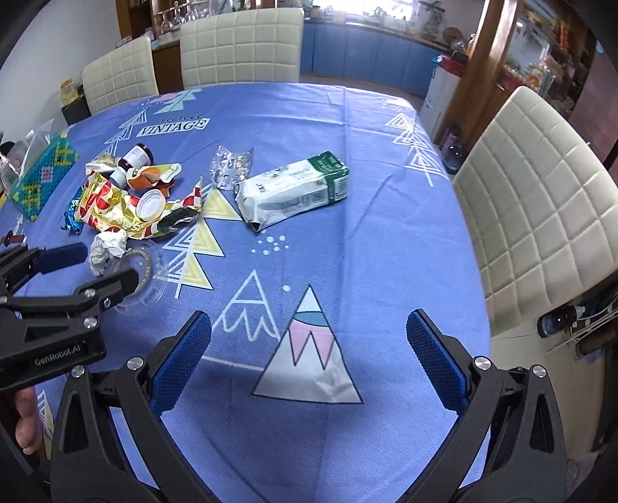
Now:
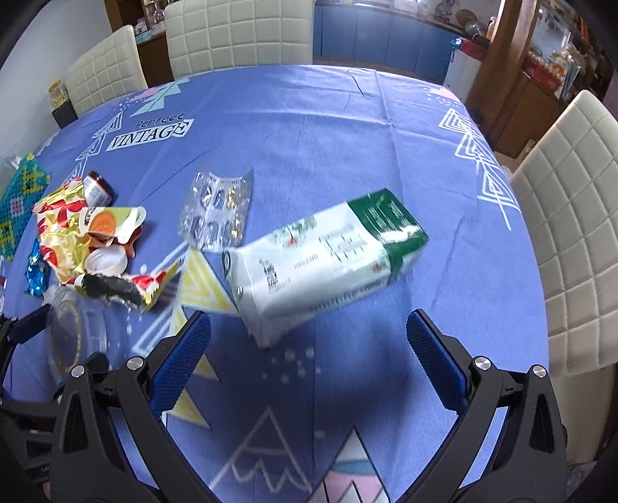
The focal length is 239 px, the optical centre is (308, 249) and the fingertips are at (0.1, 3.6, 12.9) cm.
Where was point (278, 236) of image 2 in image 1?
[267, 174]
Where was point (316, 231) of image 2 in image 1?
[288, 171]
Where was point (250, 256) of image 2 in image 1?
[251, 182]
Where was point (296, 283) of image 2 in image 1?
[276, 189]
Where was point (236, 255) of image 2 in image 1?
[243, 183]
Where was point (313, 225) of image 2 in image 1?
[286, 169]
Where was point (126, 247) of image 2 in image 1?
[164, 190]
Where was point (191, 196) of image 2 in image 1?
[215, 158]
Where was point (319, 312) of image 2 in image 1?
[288, 213]
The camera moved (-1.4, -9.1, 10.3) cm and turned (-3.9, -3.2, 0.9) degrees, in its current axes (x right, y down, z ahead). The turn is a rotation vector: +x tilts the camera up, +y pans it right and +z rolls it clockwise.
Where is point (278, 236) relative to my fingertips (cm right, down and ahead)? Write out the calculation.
Match in image 1: (267, 174)
Lens distortion: small
Corrected for the turn = (267, 174) rotated by (3.9, 3.2, -0.9) degrees = (278, 157)
Disparity in y = 157 - 236 = -79 px
Pixels from centre = 157 - 249 = -92 px
Depth = (focal length · move down - pixels from centre · move ahead) / disparity = (239 · (-9.1) - (-92) · 10.3) / (-79) = (-2174.9 - (-947.6)) / (-79) = -1227.3 / (-79) = 15.5 cm
Right of the camera = (x - centre x) · depth / focal length = (278 - 308) · 15.5 / 239 = -1.9 cm
Down from the camera = (y - centre y) · depth / focal length = (236 - 249) · 15.5 / 239 = -0.8 cm
Offset = (right, down, depth) - fingertips = (-1.9, -0.8, 15.5) - (0.1, 3.6, 12.9) = (-2.0, -4.4, 2.6) cm
Between the fingers? no
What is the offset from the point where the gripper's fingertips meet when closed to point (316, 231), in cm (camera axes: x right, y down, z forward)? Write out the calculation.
Match in image 1: (288, 171)
Lens distortion: small
Corrected for the turn = (288, 171) rotated by (3.9, 3.2, -0.9) degrees = (300, 153)
Disparity in y = 153 - 231 = -78 px
Pixels from centre = 153 - 249 = -96 px
Depth = (focal length · move down - pixels from centre · move ahead) / disparity = (239 · (-9.1) - (-96) · 10.3) / (-78) = (-2174.9 - (-988.8)) / (-78) = -1186.1 / (-78) = 15.2 cm
Right of the camera = (x - centre x) · depth / focal length = (316 - 308) · 15.2 / 239 = 0.5 cm
Down from the camera = (y - centre y) · depth / focal length = (231 - 249) · 15.2 / 239 = -1.1 cm
Offset = (right, down, depth) - fingertips = (0.5, -1.1, 15.2) - (0.1, 3.6, 12.9) = (0.4, -4.7, 2.3) cm
Between the fingers? no
